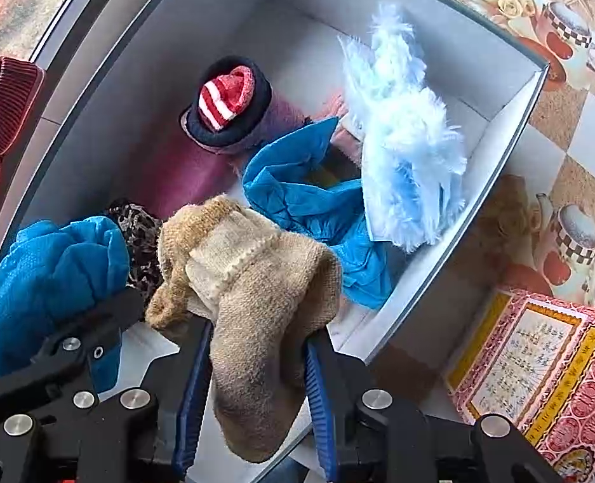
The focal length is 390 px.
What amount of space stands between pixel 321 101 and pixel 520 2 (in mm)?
197

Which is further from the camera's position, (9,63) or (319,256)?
(9,63)

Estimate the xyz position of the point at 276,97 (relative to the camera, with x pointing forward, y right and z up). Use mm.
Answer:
(229, -12, 88)

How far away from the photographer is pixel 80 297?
0.134 m

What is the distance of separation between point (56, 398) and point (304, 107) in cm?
23.1

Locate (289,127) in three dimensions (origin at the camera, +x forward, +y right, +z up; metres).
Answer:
(0.240, -0.005, 0.071)

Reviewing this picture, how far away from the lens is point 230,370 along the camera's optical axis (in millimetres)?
99

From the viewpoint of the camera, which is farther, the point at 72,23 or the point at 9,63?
the point at 72,23

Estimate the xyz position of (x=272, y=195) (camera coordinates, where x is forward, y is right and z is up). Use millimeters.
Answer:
(222, -14, 26)

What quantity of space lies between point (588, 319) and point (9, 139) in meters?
1.021

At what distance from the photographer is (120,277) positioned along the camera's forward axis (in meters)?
0.156

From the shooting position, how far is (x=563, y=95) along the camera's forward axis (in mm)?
236

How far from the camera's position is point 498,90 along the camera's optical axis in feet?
0.655

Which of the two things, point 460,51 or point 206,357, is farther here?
point 460,51

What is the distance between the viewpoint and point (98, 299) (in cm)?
14.4

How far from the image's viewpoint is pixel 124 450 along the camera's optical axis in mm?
57

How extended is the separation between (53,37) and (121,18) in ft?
0.637

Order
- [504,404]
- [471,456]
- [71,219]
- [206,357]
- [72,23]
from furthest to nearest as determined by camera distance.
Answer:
[72,23] → [71,219] → [504,404] → [206,357] → [471,456]

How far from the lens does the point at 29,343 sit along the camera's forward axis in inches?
4.71

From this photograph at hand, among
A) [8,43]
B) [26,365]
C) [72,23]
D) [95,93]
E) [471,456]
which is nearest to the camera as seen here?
[471,456]

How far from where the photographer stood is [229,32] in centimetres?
26.4

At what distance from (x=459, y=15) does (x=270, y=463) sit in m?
0.239

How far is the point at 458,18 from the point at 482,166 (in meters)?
0.077
